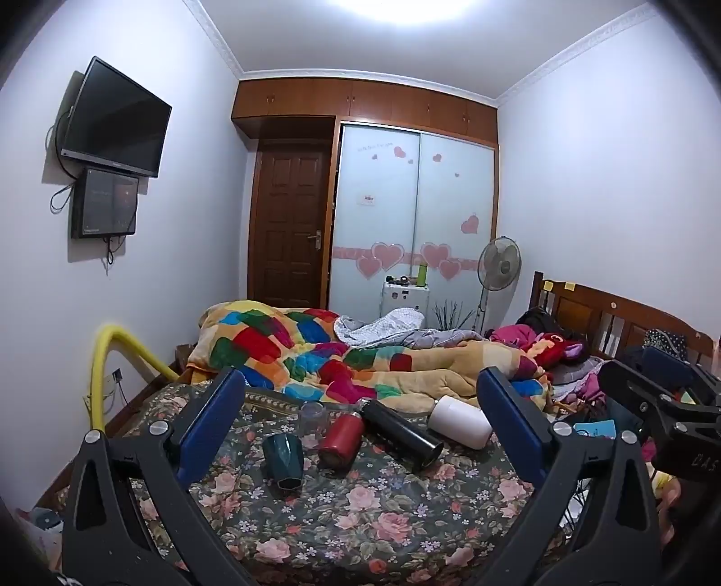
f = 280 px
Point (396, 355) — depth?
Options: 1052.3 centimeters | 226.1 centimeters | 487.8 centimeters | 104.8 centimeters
104.8 centimeters
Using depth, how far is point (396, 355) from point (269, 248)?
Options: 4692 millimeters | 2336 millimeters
2336 millimeters
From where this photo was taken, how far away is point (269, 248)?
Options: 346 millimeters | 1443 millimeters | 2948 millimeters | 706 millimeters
2948 millimeters
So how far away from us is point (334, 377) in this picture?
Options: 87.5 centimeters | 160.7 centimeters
87.5 centimeters
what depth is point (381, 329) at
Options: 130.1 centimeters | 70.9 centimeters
130.1 centimeters
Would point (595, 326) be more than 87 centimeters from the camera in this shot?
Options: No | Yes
Yes
